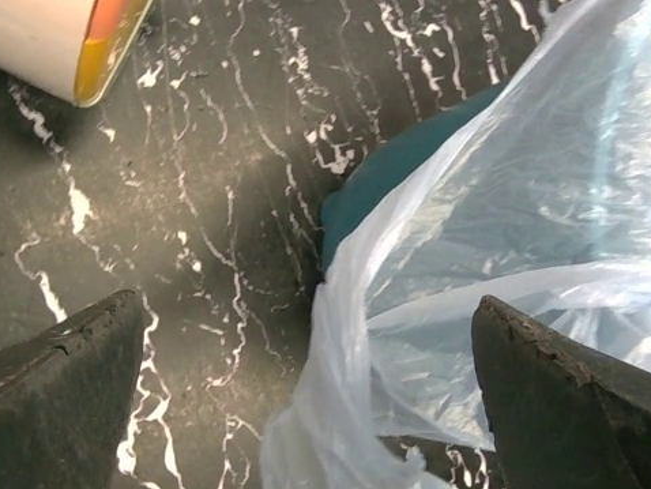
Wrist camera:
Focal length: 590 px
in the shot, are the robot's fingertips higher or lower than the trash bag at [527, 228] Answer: lower
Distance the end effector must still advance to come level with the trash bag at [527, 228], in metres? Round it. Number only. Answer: 0.04
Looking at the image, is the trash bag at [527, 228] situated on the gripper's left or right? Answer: right
